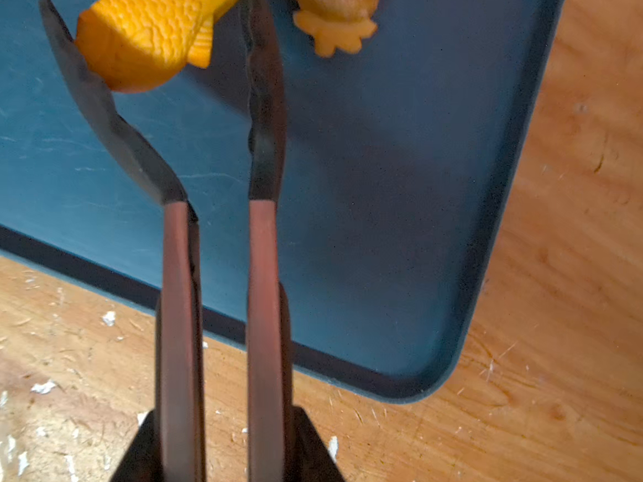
Q: Pixel [475, 193] vs the orange fish cookie at [144, 37]: is the first one farther from the camera? Return a boolean.
A: true
Q: What's the distance to pixel [42, 338] from the camera position?
A: ~163 millimetres
Q: From where the camera sits, does pixel [378, 52] lie nearer than pixel [518, 194]? Return a boolean.
A: true
Q: Tell me the distance between pixel [354, 464] and the orange fish cookie at [144, 37].
A: ~219 millimetres
Q: How far from the camera would you say pixel [486, 413] is?
A: ~247 millimetres
